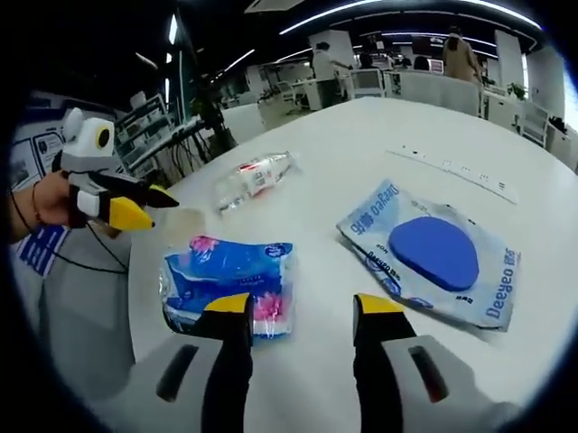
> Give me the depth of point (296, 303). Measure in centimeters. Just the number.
16.9
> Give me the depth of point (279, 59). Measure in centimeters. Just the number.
413.0
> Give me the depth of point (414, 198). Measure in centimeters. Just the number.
21.4
